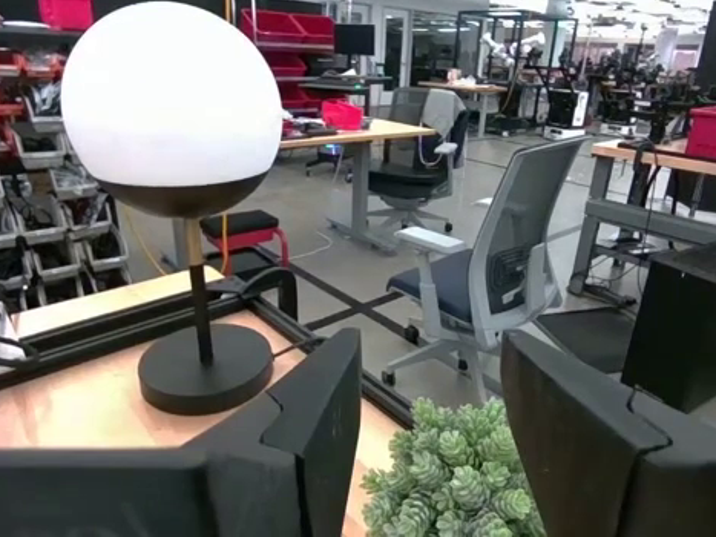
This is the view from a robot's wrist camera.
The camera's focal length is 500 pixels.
Question: the move, not forward, that aims the claw at the green spiky plant ball? Measure in inches.
Answer: To aim the arm at the green spiky plant ball, jog it 1.3 inches right and 6.9 inches down.

Question: How far to go forward till I'm level with the green spiky plant ball? Measure in inches.
Answer: For the fingertips to be even with the green spiky plant ball, the arm must advance 5.2 inches.

